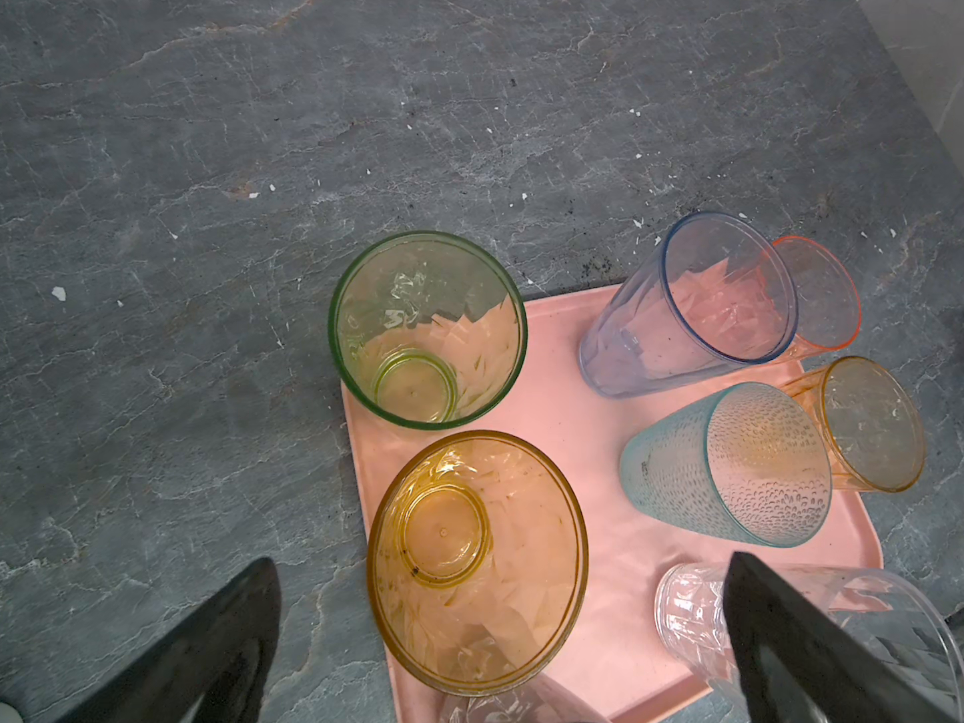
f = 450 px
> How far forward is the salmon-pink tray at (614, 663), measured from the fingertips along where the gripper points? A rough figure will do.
That'd be 11 cm.
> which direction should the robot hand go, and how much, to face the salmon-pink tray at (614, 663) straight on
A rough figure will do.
Correction is 7 cm to the right and 23 cm down.
